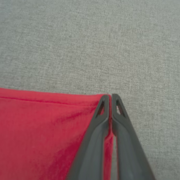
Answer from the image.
Question: Depth to the surface at (67,91), please. Use cm.
Answer: 12.1

Question: Depth-wise, which is further back, the surface at (178,47) or the hem at (84,98)?
Answer: surface at (178,47)

Question: Need depth of the surface at (144,66) from the camera. Use cm.
Answer: 13.4

